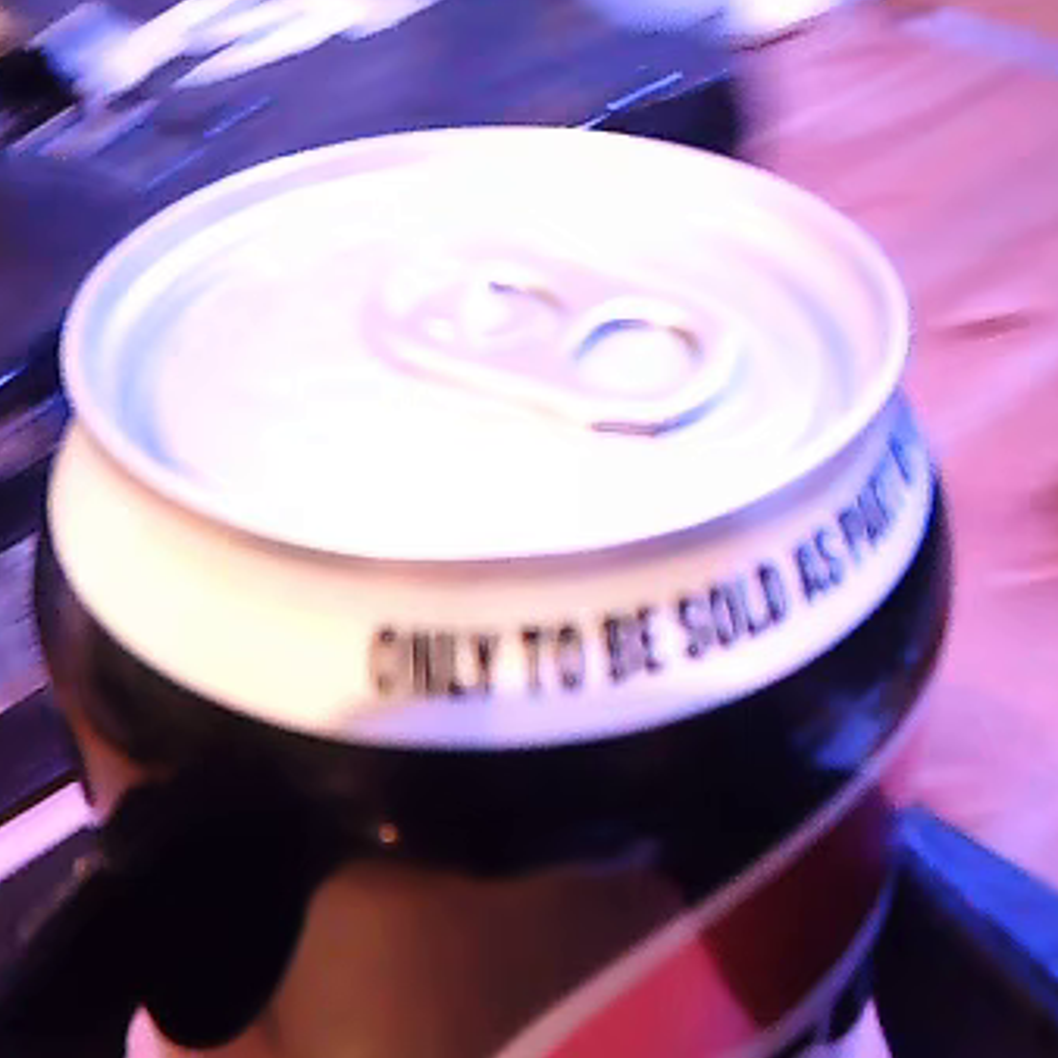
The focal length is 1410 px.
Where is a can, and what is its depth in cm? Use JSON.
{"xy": [496, 586], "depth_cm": 7.7}
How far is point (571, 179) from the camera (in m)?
0.106
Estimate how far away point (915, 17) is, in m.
0.866
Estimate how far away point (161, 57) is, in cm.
44.2
